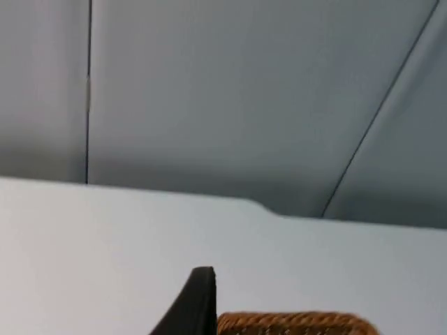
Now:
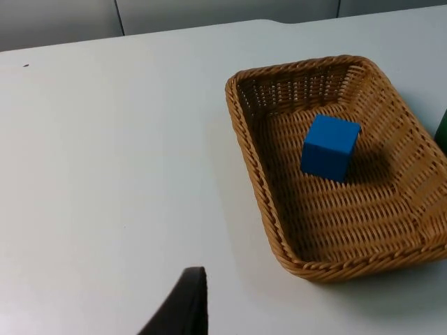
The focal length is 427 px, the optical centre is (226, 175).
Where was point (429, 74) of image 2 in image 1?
out of view
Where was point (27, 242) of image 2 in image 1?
out of view
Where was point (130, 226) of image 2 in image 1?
out of view
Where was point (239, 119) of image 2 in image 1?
out of view
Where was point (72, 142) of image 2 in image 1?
out of view
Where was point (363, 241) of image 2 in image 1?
out of view
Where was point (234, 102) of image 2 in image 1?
out of view
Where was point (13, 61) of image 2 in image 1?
out of view
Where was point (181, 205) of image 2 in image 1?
out of view
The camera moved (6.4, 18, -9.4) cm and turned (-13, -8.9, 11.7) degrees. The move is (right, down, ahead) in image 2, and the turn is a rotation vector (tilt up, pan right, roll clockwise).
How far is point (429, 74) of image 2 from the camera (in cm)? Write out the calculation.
Match in image 1: out of view, so can't triangulate
Depth by eye ≈ 64.3 cm
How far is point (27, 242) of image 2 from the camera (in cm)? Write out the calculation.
Match in image 1: out of view, so can't triangulate
Depth by eye ≈ 48.8 cm
